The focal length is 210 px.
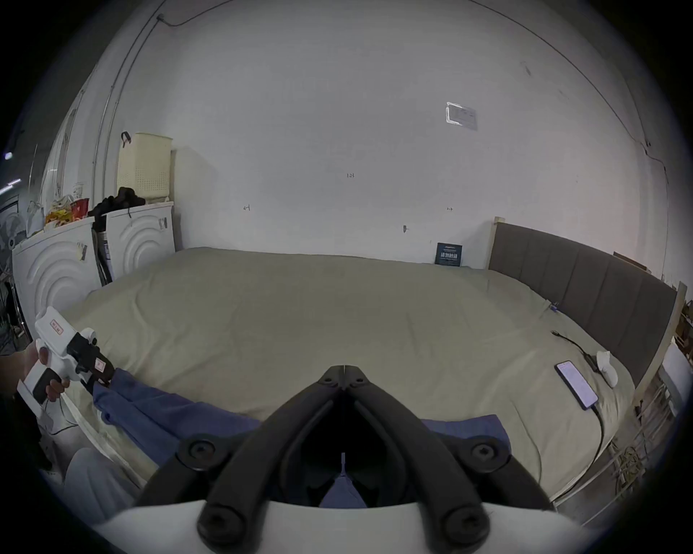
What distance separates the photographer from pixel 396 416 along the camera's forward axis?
6.1cm

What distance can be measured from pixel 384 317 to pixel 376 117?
1.12 metres

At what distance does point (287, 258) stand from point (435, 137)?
1.11 metres

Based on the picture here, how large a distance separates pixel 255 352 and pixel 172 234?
135.8 cm

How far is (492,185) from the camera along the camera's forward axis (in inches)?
40.26

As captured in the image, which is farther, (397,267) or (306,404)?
(397,267)

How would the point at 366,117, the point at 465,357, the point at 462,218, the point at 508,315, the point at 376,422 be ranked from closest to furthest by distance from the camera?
the point at 376,422 → the point at 465,357 → the point at 508,315 → the point at 366,117 → the point at 462,218

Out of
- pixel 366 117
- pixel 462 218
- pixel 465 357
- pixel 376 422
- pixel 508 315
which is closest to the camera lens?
pixel 376 422

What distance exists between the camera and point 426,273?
912 millimetres

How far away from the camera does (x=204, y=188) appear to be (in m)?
1.12

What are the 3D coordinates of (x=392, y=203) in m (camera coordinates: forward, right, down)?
(1.117, 0.266, -0.429)

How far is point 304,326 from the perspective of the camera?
474 millimetres

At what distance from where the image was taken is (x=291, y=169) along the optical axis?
1.08 metres

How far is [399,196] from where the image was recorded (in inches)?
43.35

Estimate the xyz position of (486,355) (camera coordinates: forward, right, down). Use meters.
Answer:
(0.385, 0.325, 0.181)

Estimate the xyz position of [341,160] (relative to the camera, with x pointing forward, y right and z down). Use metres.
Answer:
(1.051, -0.031, -0.666)

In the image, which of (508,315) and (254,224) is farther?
(254,224)

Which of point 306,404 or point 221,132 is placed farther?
point 221,132

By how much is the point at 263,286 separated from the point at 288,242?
613 mm

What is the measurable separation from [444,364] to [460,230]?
3.402 feet

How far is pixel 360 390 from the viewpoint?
81 millimetres

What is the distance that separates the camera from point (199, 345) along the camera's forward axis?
0.35m

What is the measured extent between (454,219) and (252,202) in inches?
49.75
